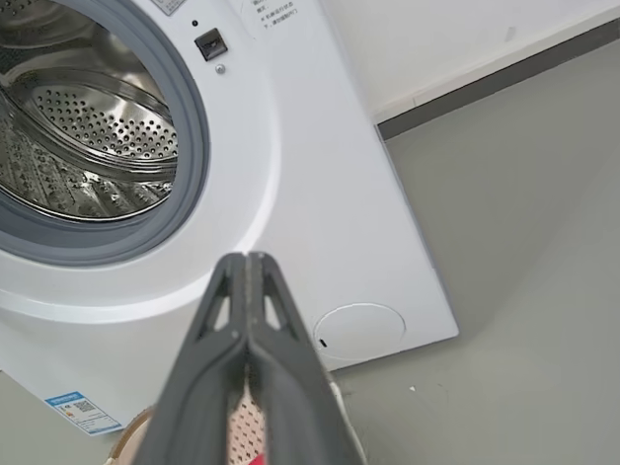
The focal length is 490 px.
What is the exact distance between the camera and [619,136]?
828 millimetres

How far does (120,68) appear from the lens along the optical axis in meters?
0.786

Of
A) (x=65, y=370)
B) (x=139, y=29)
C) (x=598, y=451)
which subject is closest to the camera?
(x=139, y=29)

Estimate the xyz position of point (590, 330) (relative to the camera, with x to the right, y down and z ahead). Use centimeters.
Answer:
(32.6, 11.5, 61.6)

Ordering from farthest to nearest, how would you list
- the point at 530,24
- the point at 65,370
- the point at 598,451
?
the point at 530,24 → the point at 65,370 → the point at 598,451

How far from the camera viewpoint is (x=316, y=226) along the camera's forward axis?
20.63 inches

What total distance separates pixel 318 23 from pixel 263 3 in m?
0.047

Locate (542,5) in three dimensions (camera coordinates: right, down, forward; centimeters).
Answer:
(42.4, -41.9, 96.5)

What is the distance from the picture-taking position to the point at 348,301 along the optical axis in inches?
23.39

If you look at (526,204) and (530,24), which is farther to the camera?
(530,24)

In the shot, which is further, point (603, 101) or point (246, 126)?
point (603, 101)

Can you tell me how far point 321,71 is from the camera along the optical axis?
16.71 inches

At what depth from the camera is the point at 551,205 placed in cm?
78.5

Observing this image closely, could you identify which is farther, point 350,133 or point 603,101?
point 603,101

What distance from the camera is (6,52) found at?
757 mm

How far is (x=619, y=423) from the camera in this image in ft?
1.741

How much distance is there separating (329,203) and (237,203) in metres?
0.098

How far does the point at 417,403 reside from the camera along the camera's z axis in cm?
63.6

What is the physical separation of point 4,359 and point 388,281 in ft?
1.768

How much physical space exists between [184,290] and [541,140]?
673mm

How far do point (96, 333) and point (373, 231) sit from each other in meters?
0.379

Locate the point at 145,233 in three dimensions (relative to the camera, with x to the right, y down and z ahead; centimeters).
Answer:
(-18.9, 0.1, 53.8)

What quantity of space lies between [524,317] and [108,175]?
693mm
